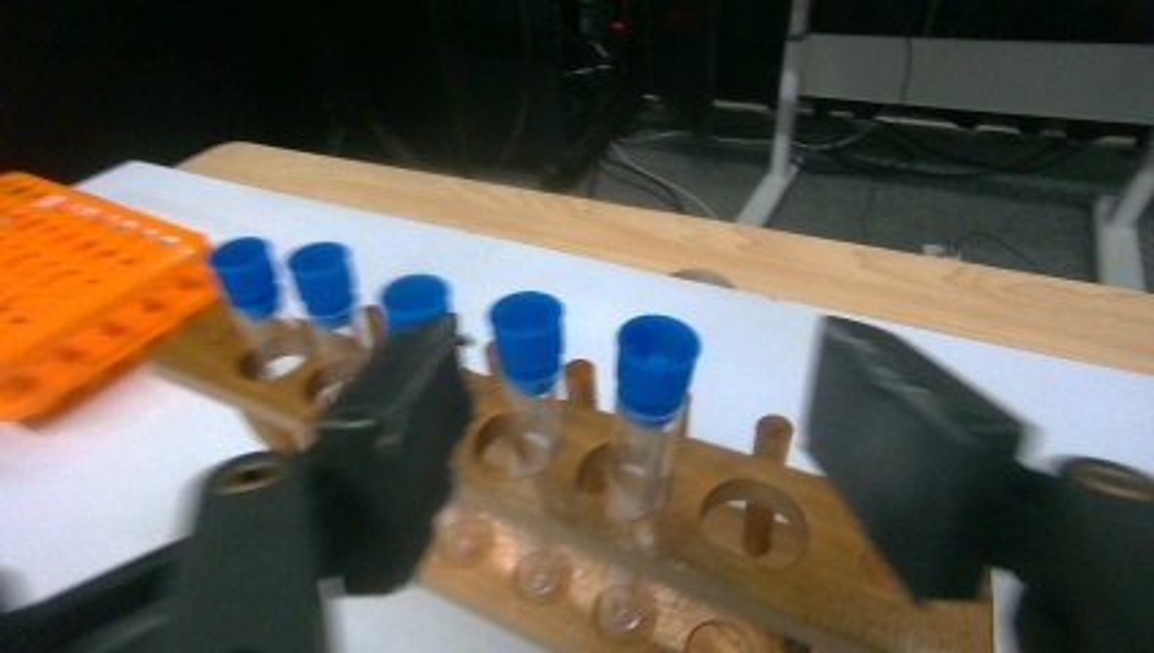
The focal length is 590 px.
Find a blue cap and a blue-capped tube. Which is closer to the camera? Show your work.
Blue cap: at (526, 314), depth ≈ 12.8 cm
Blue-capped tube: at (238, 259), depth ≈ 15.8 cm
Compare the depths: 12.8 < 15.8
Closer to the camera: blue cap
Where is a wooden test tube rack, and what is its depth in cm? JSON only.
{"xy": [763, 578], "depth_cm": 11.9}
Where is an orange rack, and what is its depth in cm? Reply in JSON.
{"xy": [107, 278], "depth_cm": 30.5}
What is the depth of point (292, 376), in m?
0.177
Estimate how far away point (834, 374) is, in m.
0.086
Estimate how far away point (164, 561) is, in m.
0.060
